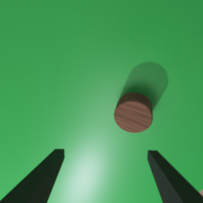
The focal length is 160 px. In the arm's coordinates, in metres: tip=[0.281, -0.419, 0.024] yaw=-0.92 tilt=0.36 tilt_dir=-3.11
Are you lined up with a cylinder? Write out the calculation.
Cylinder: pixel (133, 113)
Going straight down, the gripper lands at: (120, 105)
Error right in the image ≈ 0.017 m
Error up in the image ≈ -0.009 m
Image right, in the arm's axes = (cos(yaw), sin(yaw)) = (cos(-0.92), sin(-0.92)) = (0.606, -0.796)
Image up, in the arm's axes = (-sin(yaw), cos(yaw)) = (0.796, 0.606)
Move = error right · image right + error up · image up = 0.017 · (0.606, -0.796) + (-0.009) · (0.796, 0.606) = (0.003, -0.019) m
New position = tip + move = (0.281, -0.419) + (0.003, -0.019) = (0.284, -0.438) m
Distance to move = √(0.003² + (-0.019)²) = 0.019 m
Lined up (within 0.02 m)? 0.019 < 0.02, so yes
